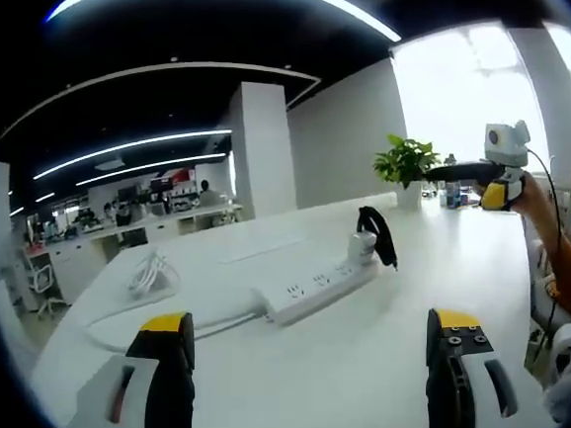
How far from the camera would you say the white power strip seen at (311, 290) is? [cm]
27.0
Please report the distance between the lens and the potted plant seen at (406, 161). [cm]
84.6
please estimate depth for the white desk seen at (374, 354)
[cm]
15.5
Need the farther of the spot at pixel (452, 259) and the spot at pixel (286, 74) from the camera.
spot at pixel (286, 74)
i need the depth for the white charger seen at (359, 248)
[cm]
31.5
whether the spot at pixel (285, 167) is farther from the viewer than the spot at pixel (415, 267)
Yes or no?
yes
